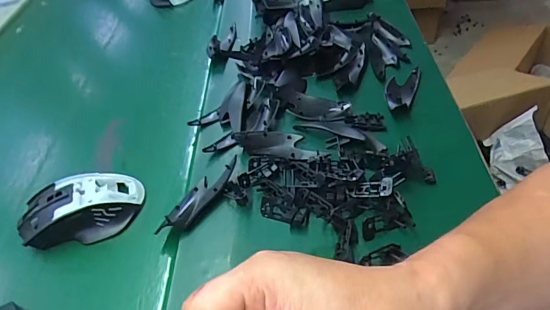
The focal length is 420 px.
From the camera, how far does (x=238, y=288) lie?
0.211m

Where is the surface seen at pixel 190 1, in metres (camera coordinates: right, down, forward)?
(-0.143, -0.260, 0.706)

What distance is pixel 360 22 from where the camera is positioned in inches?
23.14

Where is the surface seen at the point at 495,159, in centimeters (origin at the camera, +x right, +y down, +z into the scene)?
(48.5, 0.9, 91.5)

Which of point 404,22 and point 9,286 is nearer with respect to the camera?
point 9,286

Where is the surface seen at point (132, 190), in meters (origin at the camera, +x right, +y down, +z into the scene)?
(-0.142, 0.035, 0.414)

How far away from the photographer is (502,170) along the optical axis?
0.911 metres

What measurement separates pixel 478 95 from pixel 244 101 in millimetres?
932

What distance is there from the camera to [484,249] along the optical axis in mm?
255

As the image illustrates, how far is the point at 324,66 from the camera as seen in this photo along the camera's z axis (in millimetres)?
529

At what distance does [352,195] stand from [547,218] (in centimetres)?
15.5

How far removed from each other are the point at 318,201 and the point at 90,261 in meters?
0.213

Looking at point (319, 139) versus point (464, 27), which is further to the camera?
point (464, 27)

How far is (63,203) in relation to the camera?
0.383 metres

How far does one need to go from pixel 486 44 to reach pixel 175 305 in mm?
1294

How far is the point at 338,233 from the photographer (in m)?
0.364

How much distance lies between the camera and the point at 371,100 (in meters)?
0.479

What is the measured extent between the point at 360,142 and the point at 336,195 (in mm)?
70

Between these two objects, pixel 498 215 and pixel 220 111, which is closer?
pixel 498 215

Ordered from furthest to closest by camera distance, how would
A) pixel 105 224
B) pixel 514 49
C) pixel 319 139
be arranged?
pixel 514 49 → pixel 319 139 → pixel 105 224

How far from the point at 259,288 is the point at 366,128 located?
28.4 centimetres

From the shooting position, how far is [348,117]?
467 mm

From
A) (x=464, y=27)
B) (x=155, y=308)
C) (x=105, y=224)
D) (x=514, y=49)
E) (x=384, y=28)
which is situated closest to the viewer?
(x=155, y=308)
